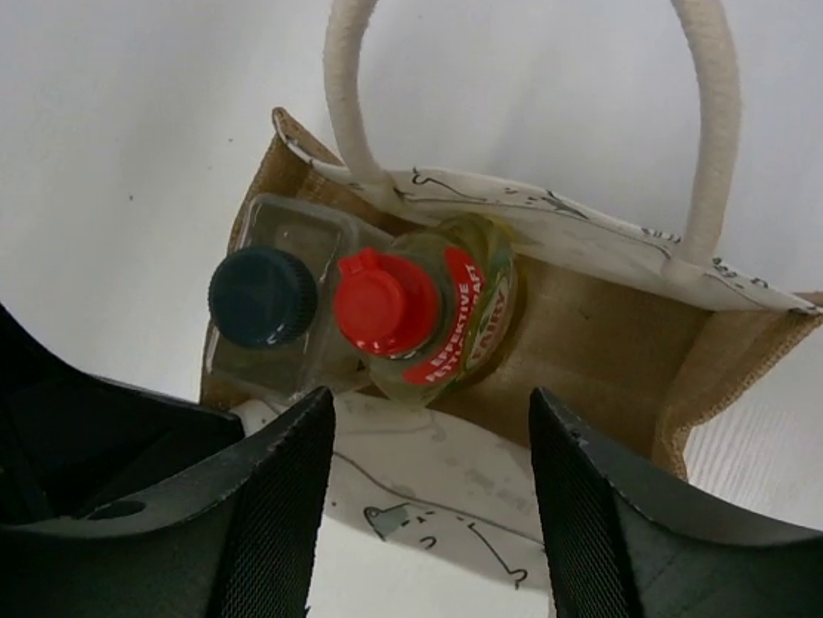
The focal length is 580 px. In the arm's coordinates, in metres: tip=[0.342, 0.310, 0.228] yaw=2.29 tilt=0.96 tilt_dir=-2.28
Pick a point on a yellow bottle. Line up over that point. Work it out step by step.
Yellow bottle: at (416, 314)
Spot straight below the gripper: (502, 375)
Gap right in the image ≈ -0.007 m
Gap up in the image ≈ 0.022 m
Image right, in the arm's axes = (cos(yaw), sin(yaw)) = (cos(2.29), sin(2.29)) = (-0.659, 0.752)
Image up, in the arm's axes = (-sin(yaw), cos(yaw)) = (-0.752, -0.659)
Move = gap right · image right + gap up · image up = -0.007 · (-0.659, 0.752) + 0.022 · (-0.752, -0.659) = (-0.012, -0.020) m
Goal = tip + move = (0.342, 0.310) + (-0.012, -0.020) = (0.330, 0.290) m
Length of the move = √((-0.012)² + (-0.020)²) = 0.023 m
Already lined up (within 0.02 m)? 0.023 ≥ 0.02, so no
